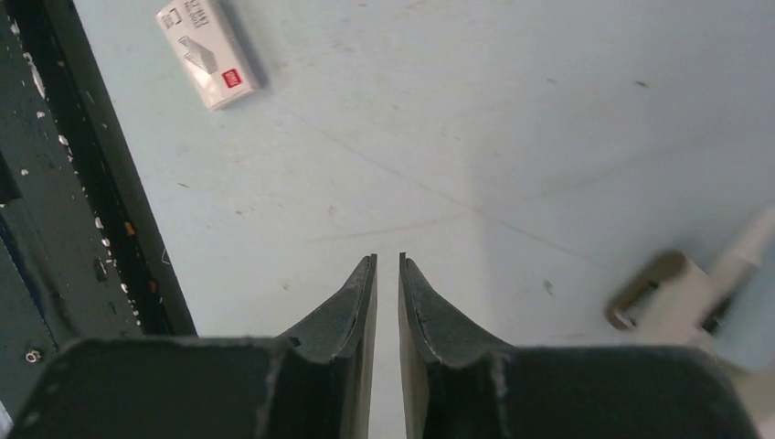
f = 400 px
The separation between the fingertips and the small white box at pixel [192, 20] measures 7 inches.
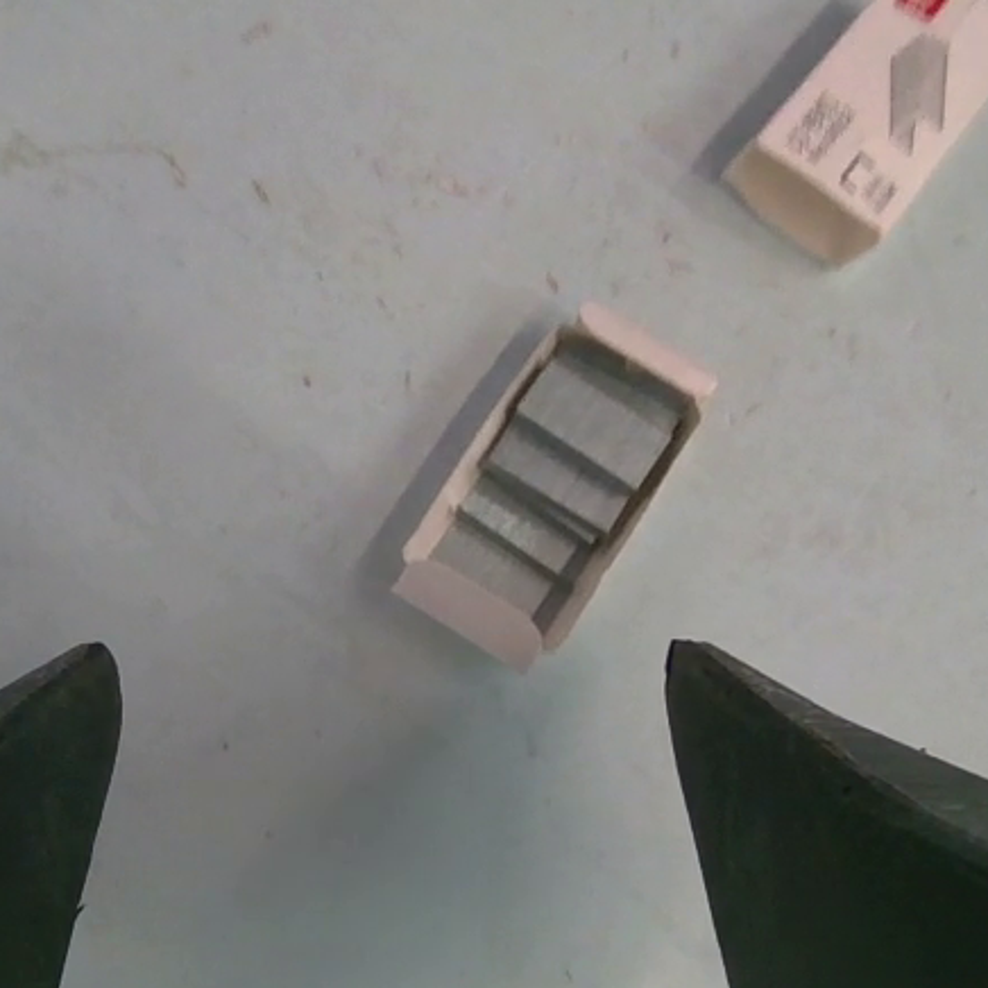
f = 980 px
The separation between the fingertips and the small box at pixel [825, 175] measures 5 inches.
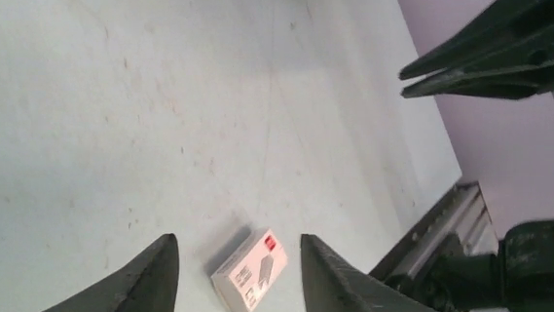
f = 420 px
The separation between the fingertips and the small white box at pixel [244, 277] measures 4 inches.
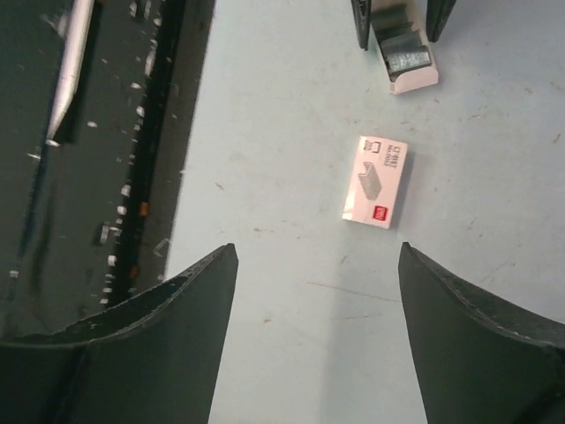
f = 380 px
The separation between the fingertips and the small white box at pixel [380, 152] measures 4 inches.
